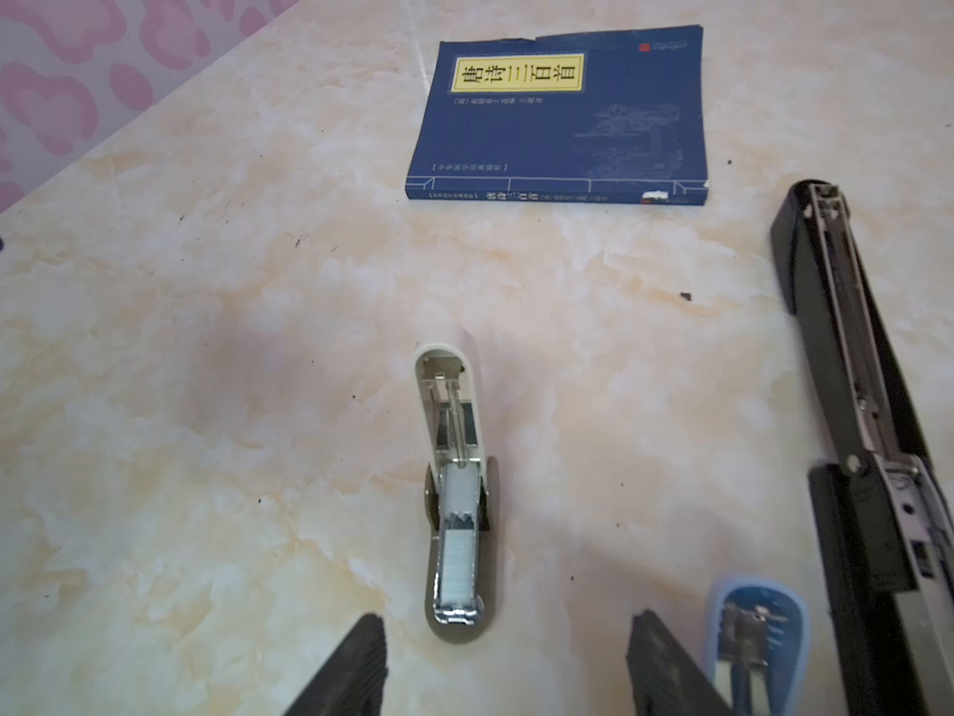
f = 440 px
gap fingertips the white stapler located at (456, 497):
8.0 cm
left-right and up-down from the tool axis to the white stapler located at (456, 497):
left 1.7 cm and down 2.6 cm
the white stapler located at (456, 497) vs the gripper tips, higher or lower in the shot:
higher
